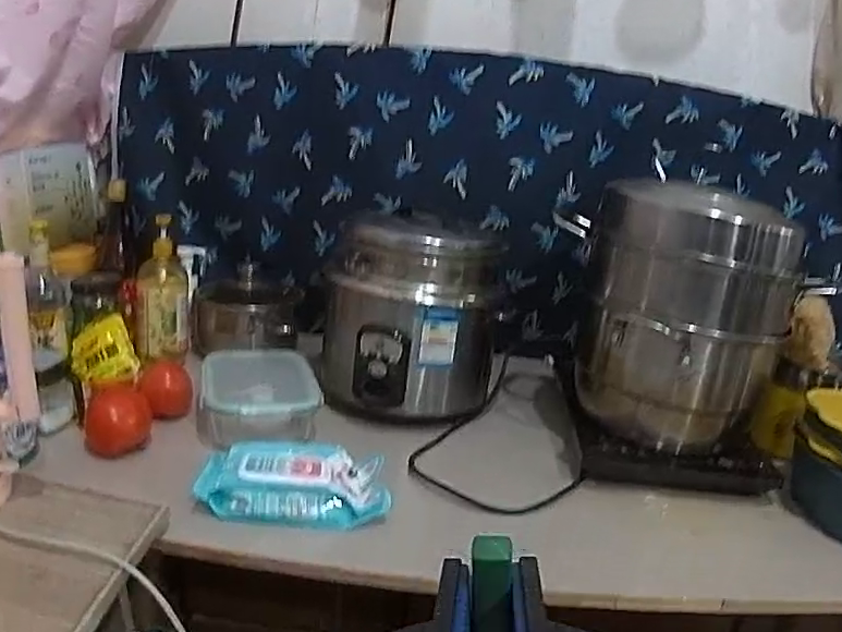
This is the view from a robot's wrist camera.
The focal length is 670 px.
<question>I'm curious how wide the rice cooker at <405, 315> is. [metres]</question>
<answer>about 0.223 metres</answer>
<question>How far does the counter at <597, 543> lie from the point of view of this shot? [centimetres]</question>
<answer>about 70.9 centimetres</answer>
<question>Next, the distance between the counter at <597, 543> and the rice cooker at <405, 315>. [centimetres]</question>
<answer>about 36.4 centimetres</answer>
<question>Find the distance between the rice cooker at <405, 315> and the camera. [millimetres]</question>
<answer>about 832 millimetres</answer>
